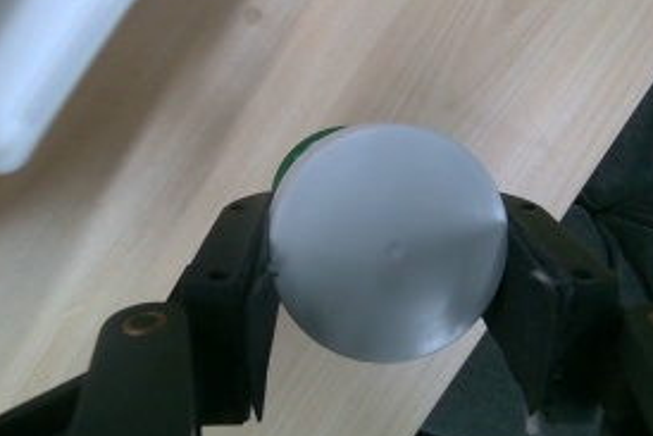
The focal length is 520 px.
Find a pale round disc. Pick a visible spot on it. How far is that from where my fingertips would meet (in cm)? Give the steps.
Where the fingertips would meet: at (373, 234), depth ≈ 11.4 cm
Pale round disc: at (387, 210), depth ≈ 8.5 cm
Forward = object depth − fingertip depth = 8.5 − 11.4 = -2.9 cm
Right of the fingertips ≈ 0.0 cm
Down from the fingertips ≈ -0.6 cm
Total distance = √(forward² + right² + down²) = √((-2.9)² + 0.0² + (-0.6)²) = 3.0 cm
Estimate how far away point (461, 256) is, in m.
0.087
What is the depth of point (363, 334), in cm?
8.7
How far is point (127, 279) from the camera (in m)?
0.191
